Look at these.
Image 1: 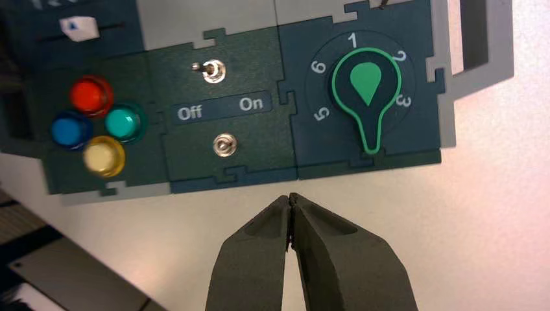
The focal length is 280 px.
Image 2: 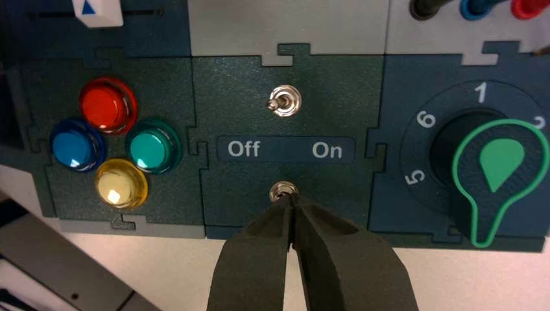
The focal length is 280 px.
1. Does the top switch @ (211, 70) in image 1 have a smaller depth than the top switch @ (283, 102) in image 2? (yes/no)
no
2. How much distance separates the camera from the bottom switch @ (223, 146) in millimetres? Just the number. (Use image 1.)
202
